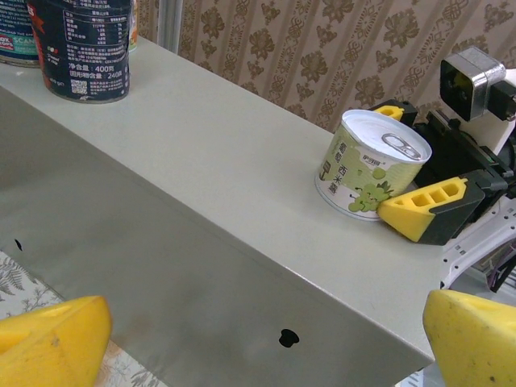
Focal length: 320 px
Question: Planning a pinch grasp on the green-labelled pull-tab can at (367, 165): how wide is it?
Answer: About 6.9 cm, judging by the image.

